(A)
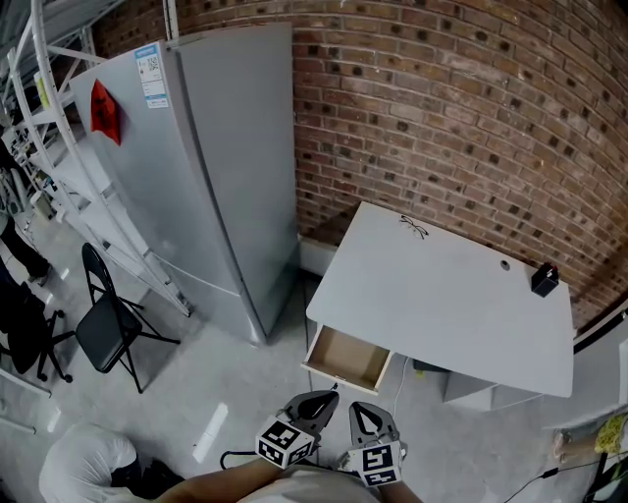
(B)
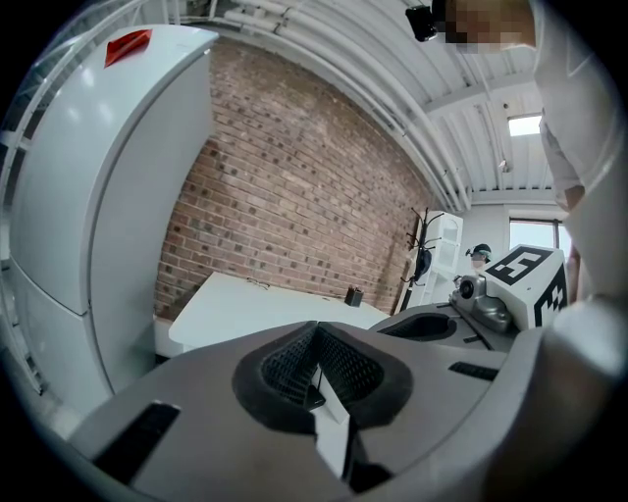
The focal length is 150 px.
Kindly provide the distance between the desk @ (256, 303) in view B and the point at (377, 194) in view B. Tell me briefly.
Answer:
Around 1.30 m.
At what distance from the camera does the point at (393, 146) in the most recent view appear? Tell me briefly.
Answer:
Estimated at 1.36 m.
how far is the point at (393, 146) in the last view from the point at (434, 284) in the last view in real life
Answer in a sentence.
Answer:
I get 1.71 m.
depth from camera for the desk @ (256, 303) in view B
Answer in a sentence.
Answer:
The camera is 0.59 m from the desk @ (256, 303) in view B.
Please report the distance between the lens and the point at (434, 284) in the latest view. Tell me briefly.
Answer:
Somewhere near 1.52 m.
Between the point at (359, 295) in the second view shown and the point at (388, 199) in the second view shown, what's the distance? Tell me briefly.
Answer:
roughly 1.00 m
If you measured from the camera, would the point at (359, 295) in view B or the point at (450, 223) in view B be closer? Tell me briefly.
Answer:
Closer: the point at (359, 295) in view B
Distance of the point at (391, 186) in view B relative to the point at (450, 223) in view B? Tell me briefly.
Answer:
Best guess: 0.88 m.
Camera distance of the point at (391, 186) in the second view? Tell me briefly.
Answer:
About 1.38 m.
